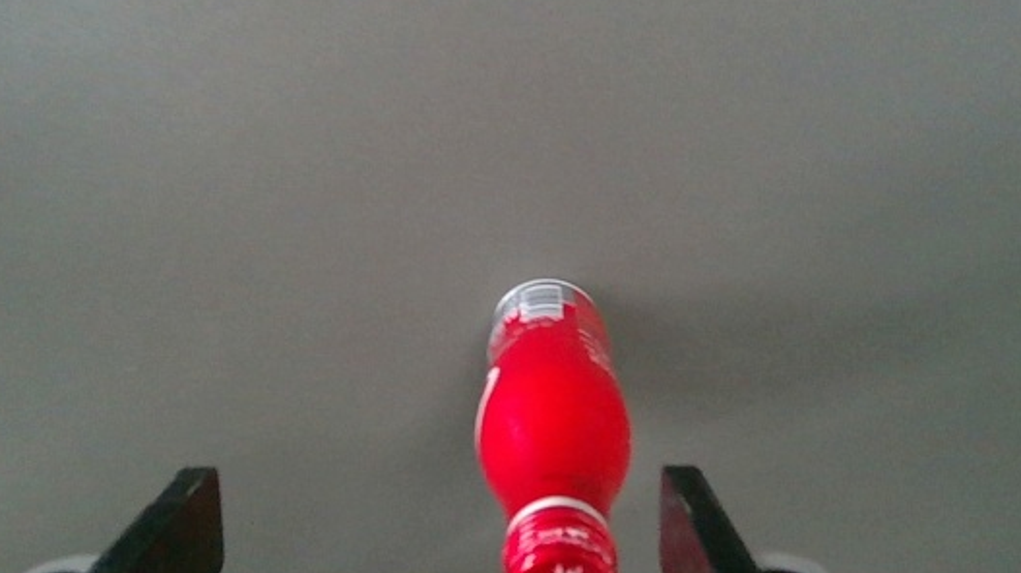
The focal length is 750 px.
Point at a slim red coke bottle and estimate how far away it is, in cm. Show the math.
Position in the image: (551, 424)
Opposite edges: (484, 474), (628, 445)
Size in the image = sqrt((628 - 484)^2 + (474 - 445)^2) = 147 px
Actual size ≈ 4.3 cm
Distance from the camera = focal length * actual size / size in the image = 750 * 4.3 / 147 = 21.9 cm
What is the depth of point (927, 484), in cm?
36.0
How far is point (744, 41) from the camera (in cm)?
32.2
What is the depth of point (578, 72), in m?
0.33
